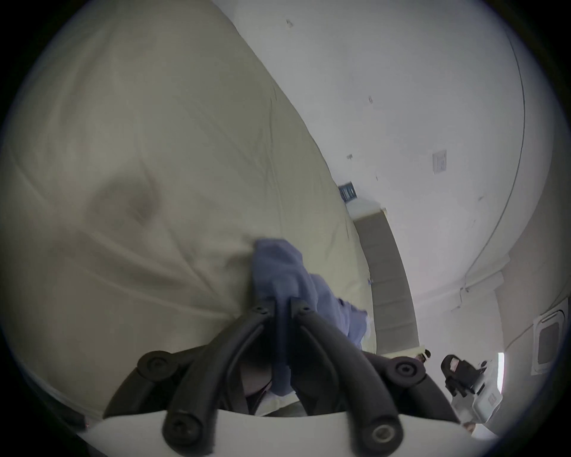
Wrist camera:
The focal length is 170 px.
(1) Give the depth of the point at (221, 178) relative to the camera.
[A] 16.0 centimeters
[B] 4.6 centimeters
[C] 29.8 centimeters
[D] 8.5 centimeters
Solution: [A]
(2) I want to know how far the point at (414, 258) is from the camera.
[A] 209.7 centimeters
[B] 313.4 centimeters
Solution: [A]
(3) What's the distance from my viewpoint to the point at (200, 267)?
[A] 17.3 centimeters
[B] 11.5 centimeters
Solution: [B]
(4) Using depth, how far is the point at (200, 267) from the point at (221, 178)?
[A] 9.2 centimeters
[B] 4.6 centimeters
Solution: [A]
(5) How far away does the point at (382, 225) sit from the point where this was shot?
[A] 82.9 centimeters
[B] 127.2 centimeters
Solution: [B]
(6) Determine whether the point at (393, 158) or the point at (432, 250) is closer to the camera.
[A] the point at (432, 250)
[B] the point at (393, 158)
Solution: [B]
